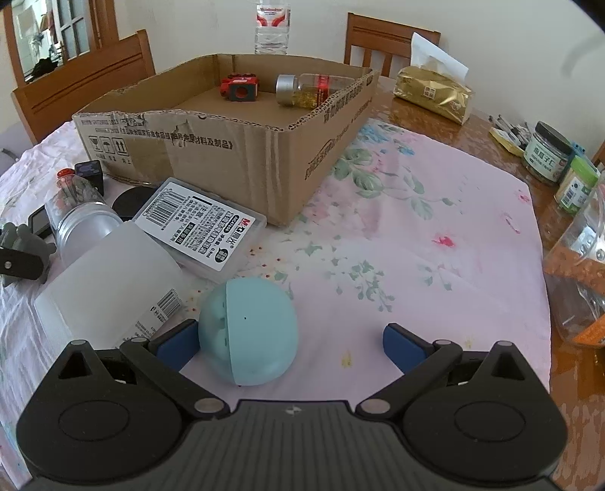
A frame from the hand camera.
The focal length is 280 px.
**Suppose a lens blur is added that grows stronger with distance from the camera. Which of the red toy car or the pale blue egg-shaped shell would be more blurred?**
The red toy car.

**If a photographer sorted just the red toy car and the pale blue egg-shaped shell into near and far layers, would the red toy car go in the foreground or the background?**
The background.

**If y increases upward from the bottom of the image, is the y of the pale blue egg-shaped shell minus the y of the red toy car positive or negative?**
Negative.

